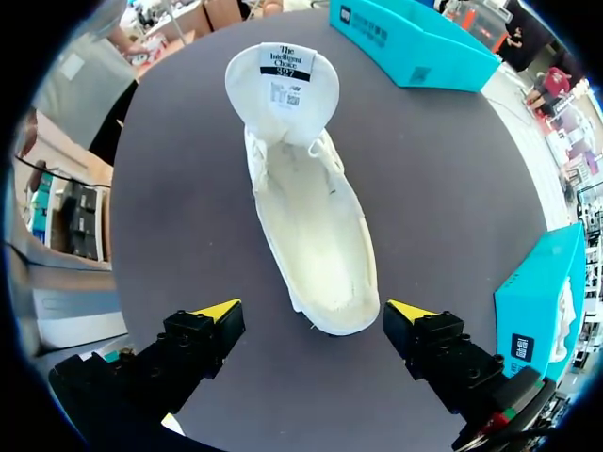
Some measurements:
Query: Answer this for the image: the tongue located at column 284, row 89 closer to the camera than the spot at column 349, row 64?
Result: yes
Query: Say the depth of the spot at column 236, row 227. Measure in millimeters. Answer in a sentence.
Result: Seen from the camera, the spot at column 236, row 227 lies at a depth of 239 mm.
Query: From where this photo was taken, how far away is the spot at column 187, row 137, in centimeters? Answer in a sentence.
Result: From the viewpoint of this photo, the spot at column 187, row 137 is 26.5 cm away.
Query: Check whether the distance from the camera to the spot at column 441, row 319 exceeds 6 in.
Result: no
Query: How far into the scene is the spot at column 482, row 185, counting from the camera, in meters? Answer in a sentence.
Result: The spot at column 482, row 185 lies at roughly 0.249 m from the camera.
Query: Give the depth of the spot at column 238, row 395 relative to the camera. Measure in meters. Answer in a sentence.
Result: Along the camera's viewing axis, the spot at column 238, row 395 is 0.200 m out.
